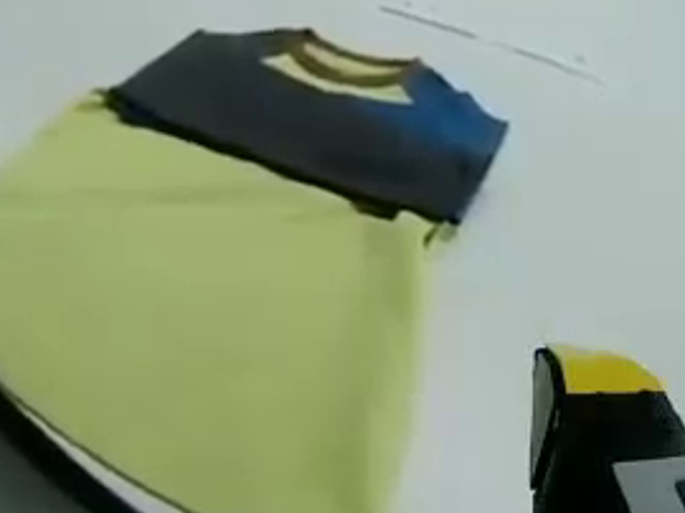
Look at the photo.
- Give me the depth of the garment near <206, 250>.
- Approx. 13.3 in
- Identify the one closer to the camera: the spot at <617, 288> or the spot at <143, 473>.
- The spot at <143, 473>
- Pick the farther one: the spot at <587, 199> or the spot at <123, 212>.
- The spot at <587, 199>
- Along the viewing direction, how far away is the spot at <364, 283>?
- Approx. 13.2 in
- Calculate the distance from the garment near <206, 250> to the spot at <574, 214>.
- Approx. 10.9 in
- How far away does the spot at <574, 214> sit from the point where this was shot?
- Approx. 15.7 in
- the depth at the spot at <328, 153>?
- Approx. 16.0 in
